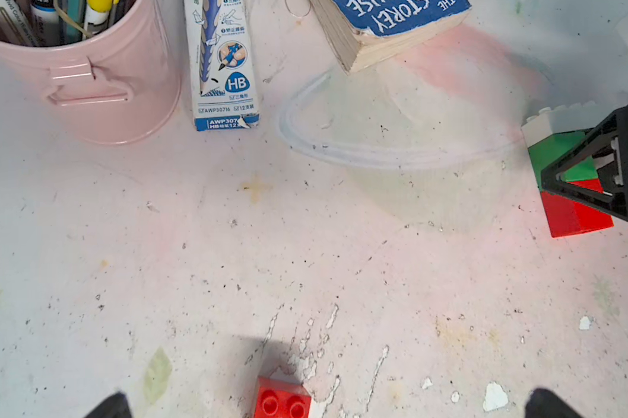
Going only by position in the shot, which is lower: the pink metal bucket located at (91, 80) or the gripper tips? The gripper tips are lower in the shot.
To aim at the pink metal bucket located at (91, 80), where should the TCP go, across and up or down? I'd say 12 centimeters left and 3 centimeters up.
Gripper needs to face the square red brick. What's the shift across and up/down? Just 3 centimeters left and 13 centimeters down.
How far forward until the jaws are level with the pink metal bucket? About 14 centimeters along the axis.
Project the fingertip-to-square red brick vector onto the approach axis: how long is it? 8 centimeters from the fingertips.
